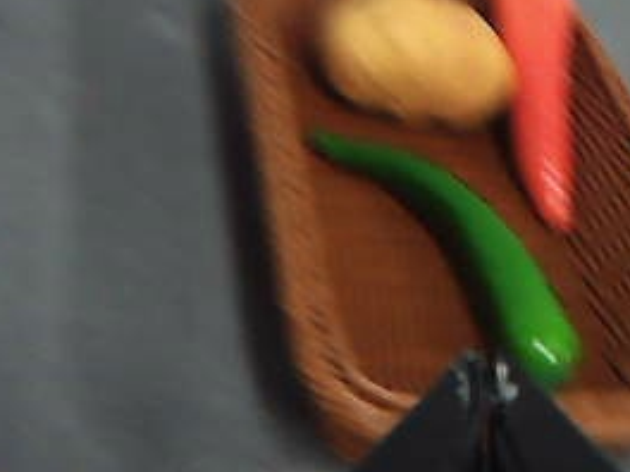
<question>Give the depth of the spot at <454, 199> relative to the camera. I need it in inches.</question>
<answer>Its depth is about 18.3 inches.</answer>
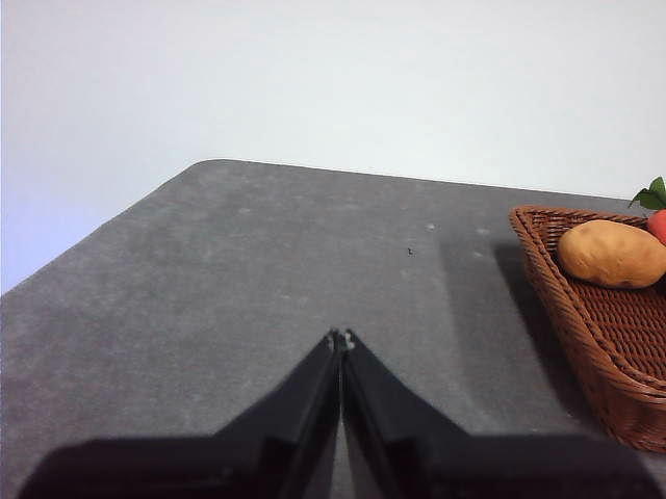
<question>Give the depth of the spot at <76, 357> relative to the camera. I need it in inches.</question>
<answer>Its depth is about 13.1 inches.</answer>
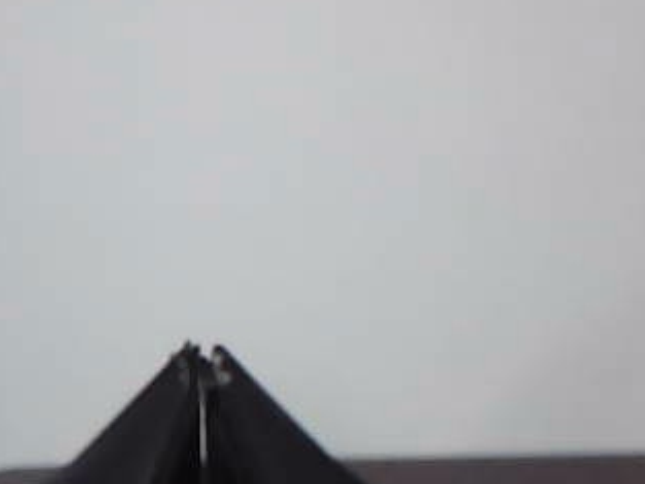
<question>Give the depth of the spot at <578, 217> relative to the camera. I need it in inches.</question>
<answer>Its depth is about 31.4 inches.</answer>
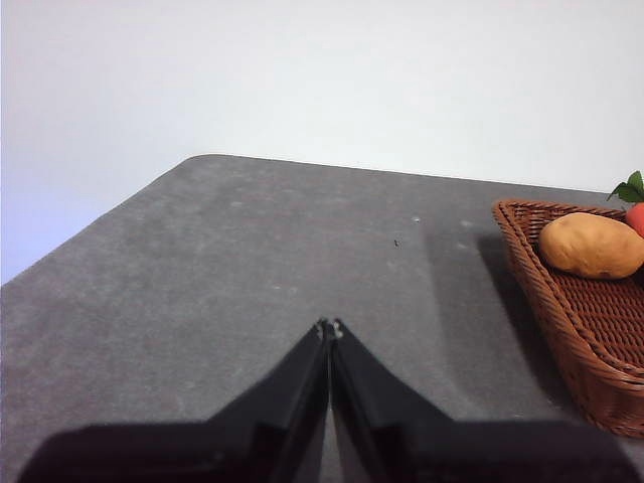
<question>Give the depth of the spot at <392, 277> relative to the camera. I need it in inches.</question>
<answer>Its depth is about 17.8 inches.</answer>
